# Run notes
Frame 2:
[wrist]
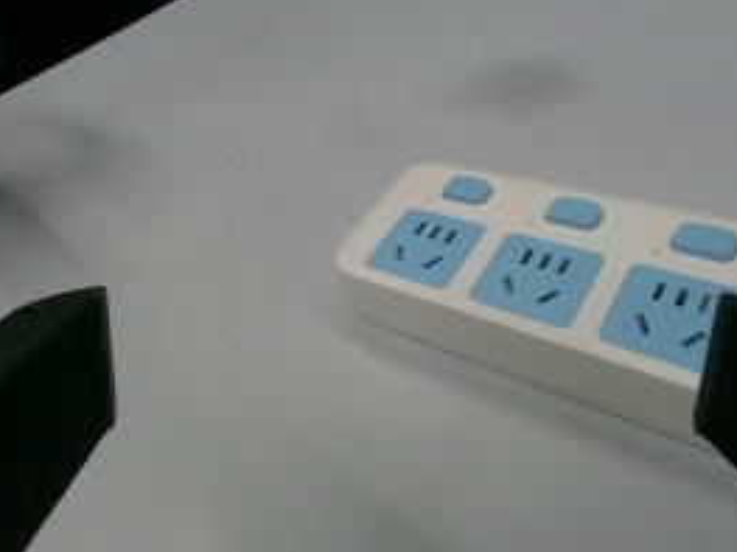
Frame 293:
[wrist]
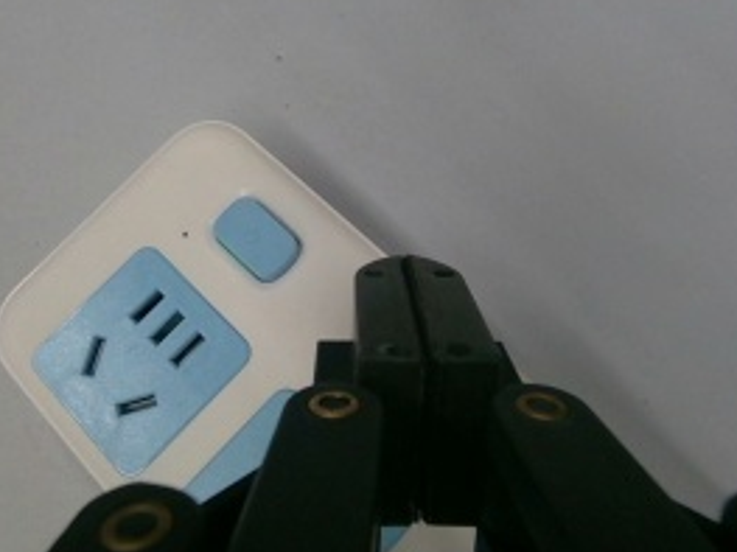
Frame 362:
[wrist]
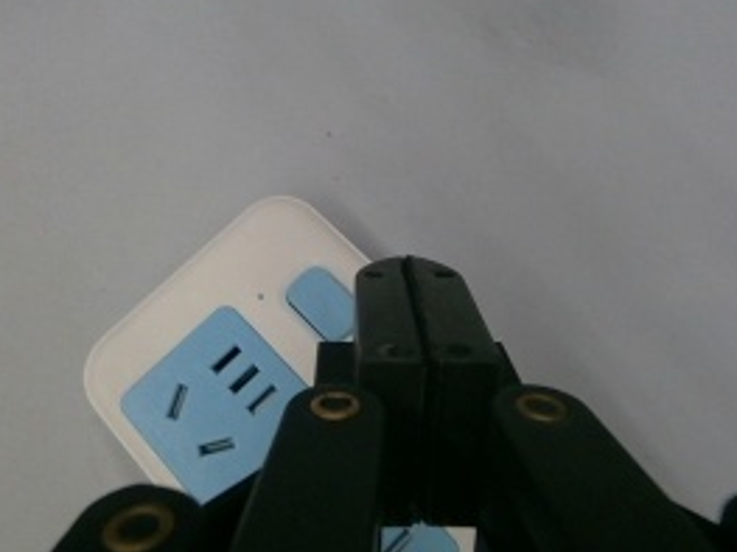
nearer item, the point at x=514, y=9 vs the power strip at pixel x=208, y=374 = power strip at pixel x=208, y=374
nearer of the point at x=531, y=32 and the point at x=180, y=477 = point at x=180, y=477
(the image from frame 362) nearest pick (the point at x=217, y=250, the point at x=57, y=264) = point at x=217, y=250
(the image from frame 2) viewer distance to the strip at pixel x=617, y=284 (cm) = 19.1
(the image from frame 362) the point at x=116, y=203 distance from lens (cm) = 18.3
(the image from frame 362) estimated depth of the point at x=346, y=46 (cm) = 19.7
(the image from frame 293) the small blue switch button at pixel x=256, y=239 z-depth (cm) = 12.0
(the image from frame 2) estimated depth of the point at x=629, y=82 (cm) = 31.0
